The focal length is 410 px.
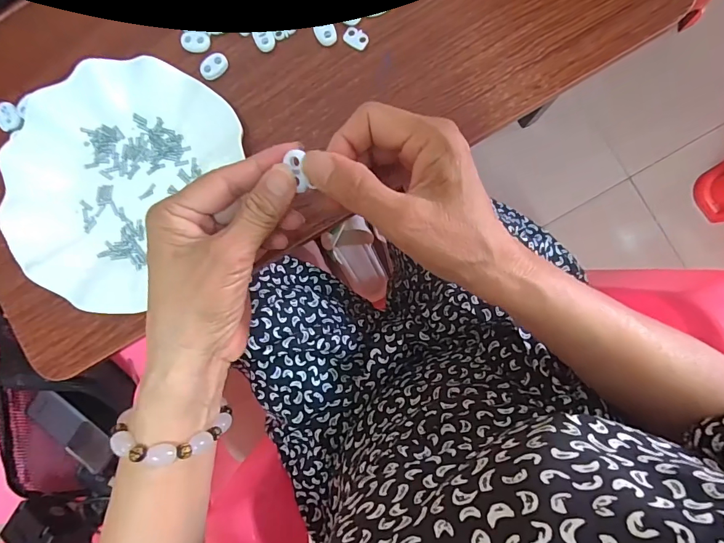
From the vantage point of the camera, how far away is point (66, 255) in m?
0.316

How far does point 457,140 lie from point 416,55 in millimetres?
143

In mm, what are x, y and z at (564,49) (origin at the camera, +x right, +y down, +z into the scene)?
(153, -167, 308)

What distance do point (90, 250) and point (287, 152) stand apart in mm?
205

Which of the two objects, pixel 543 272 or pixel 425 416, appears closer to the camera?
pixel 543 272

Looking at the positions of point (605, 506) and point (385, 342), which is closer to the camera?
point (605, 506)

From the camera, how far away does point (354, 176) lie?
0.671 feet

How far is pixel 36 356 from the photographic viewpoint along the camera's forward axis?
32.8cm

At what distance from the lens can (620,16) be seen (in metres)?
0.304

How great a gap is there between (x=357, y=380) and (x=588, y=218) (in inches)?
26.13

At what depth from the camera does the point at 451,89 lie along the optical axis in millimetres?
314

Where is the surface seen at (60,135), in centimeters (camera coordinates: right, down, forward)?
(-23.6, -10.6, 32.1)

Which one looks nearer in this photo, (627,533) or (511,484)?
(627,533)

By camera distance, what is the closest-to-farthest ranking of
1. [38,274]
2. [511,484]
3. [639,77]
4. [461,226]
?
[511,484]
[461,226]
[38,274]
[639,77]

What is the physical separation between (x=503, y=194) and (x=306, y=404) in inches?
25.66

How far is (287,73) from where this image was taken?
1.068 feet

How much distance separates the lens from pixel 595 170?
0.822 metres

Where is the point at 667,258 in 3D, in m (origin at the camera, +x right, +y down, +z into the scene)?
(0.602, -0.025, 0.805)

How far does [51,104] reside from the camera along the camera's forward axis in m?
0.318

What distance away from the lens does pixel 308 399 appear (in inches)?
15.78

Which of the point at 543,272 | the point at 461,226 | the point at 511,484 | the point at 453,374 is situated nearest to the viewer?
the point at 511,484

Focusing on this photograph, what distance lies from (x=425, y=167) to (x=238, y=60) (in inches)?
8.14

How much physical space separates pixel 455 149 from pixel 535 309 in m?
0.102
